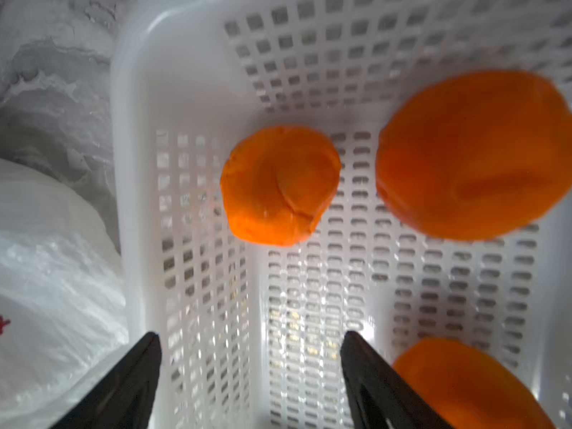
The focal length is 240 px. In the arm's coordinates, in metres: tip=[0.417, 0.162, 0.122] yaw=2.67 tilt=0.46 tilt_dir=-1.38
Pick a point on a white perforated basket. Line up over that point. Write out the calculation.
White perforated basket: pixel (221, 69)
Spot straight below the gripper: (293, 261)
Error right in the image ≈ -0.030 m
Error up in the image ≈ 0.116 m
Image right, in the arm's axes = (cos(yaw), sin(yaw)) = (cos(2.67), sin(2.67)) = (-0.891, 0.454)
Image up, in the arm's axes = (-sin(yaw), cos(yaw)) = (-0.454, -0.891)
Move = error right × image right + error up × image up = -0.030 × (-0.891, 0.454) + 0.116 × (-0.454, -0.891) = (-0.026, -0.117) m
New position = tip + move = (0.417, 0.162) + (-0.026, -0.117) = (0.391, 0.045) m
Length of the move = √((-0.026)² + (-0.117)²) = 0.120 m
Lined up to begin with (within 0.02 m)? 0.120 ≥ 0.02, so no
